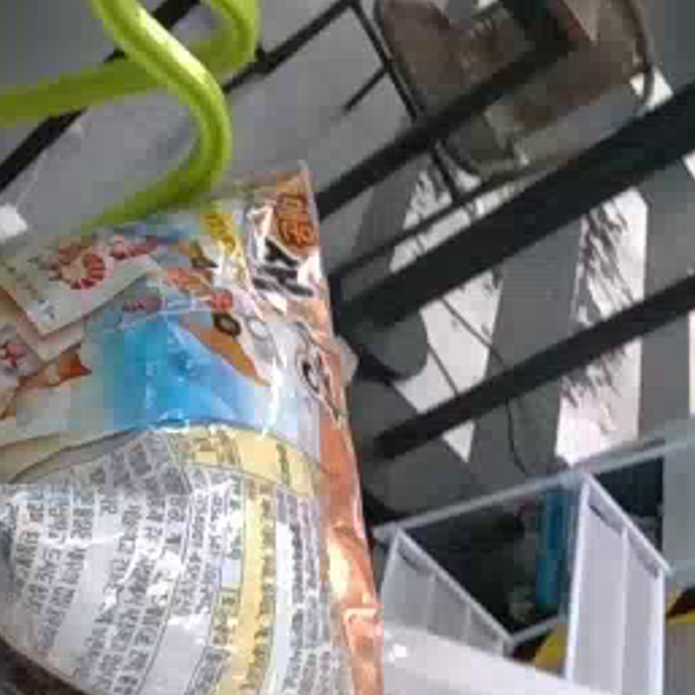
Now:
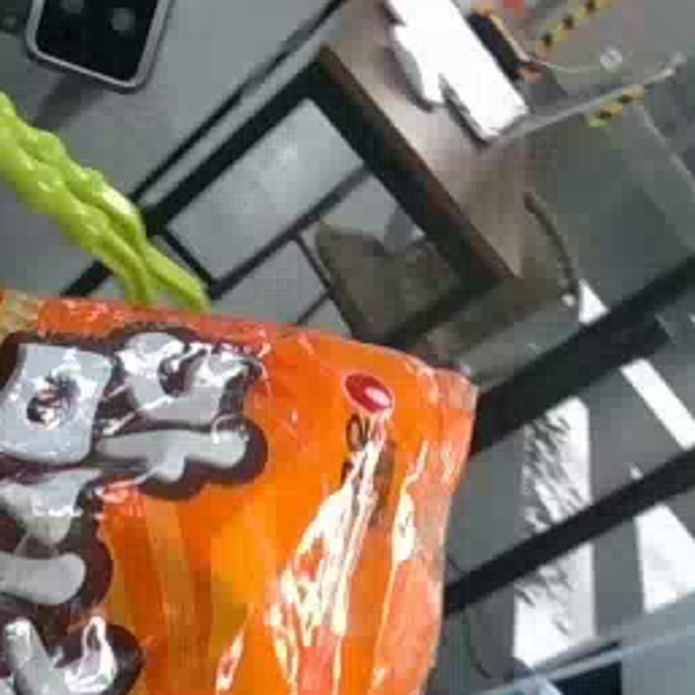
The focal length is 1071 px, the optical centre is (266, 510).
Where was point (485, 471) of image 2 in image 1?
[537, 267]
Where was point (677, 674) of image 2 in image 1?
out of view
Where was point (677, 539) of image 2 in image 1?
out of view
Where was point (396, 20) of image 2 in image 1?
out of view
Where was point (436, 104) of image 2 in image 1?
out of view
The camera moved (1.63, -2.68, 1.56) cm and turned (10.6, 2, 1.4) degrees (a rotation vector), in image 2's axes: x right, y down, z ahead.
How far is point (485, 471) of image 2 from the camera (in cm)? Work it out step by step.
Same point in image 1: (537, 267)
Lens distortion: small
Corrected for the turn = (537, 267) rotated by (-10.6, -2, -1.4) degrees = (488, 464)
Shift in y = 464 - 471 = -7 px, too small to triangulate
Depth by eye ≈ 338.7 cm
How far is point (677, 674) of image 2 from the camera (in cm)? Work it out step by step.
Same point in image 1: out of view, so can't triangulate
Depth by eye ≈ 209.3 cm
